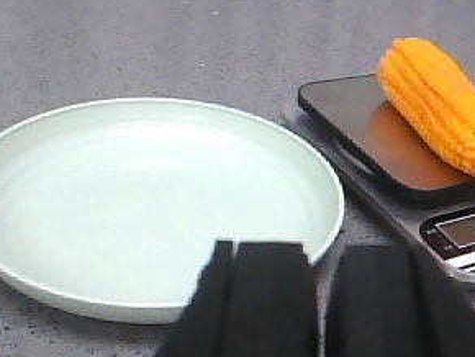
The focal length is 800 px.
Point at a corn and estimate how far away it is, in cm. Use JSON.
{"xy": [426, 84], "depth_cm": 49.2}
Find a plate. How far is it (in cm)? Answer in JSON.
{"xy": [94, 207], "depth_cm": 43.8}
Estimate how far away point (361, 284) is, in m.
0.10
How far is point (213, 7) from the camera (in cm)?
75.7
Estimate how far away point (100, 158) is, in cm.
47.9
